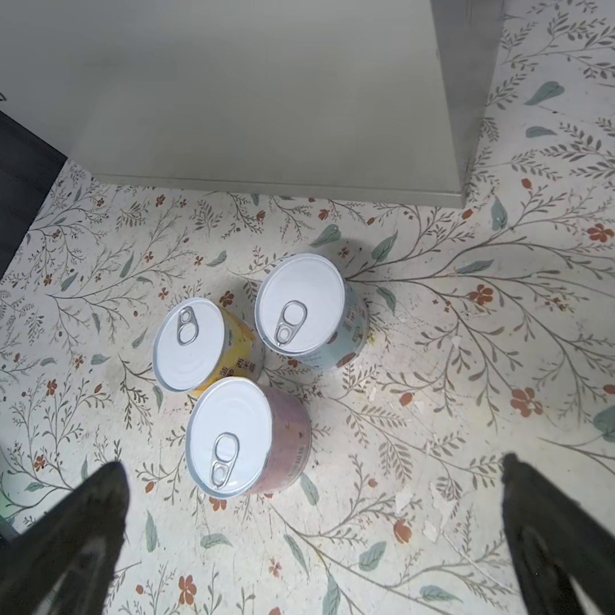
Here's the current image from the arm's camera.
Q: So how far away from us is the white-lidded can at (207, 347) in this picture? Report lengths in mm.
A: About 307 millimetres.
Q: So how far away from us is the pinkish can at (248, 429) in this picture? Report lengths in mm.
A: About 265 millimetres.
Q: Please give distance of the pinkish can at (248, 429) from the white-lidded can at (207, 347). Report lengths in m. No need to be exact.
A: About 0.07 metres.
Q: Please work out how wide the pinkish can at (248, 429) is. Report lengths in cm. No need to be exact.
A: About 9 centimetres.
